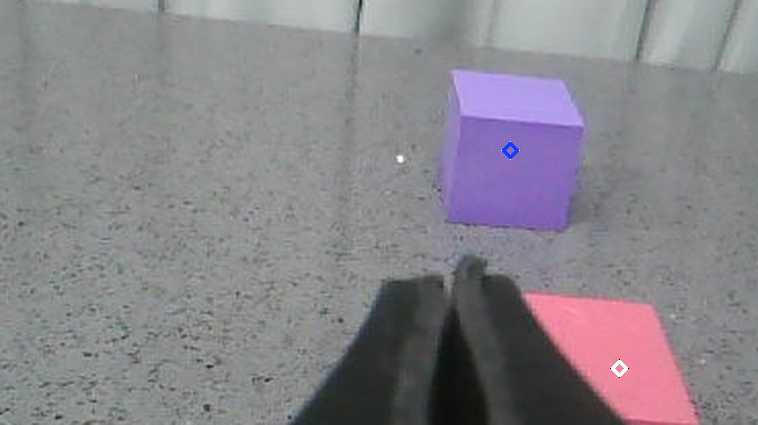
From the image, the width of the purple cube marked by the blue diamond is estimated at 0.07 m.
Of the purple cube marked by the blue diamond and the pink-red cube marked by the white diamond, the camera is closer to the pink-red cube.
